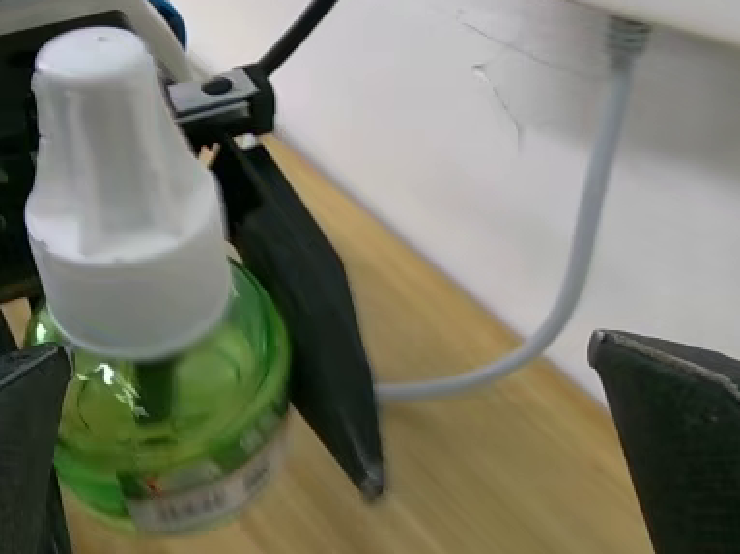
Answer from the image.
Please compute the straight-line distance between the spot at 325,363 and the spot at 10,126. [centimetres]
7 cm

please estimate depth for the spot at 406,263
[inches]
15 in

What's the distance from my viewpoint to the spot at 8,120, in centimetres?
13 cm

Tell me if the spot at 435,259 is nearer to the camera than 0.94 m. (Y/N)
Y

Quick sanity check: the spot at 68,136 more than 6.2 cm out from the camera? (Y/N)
Y

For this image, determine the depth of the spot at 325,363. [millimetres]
129 mm

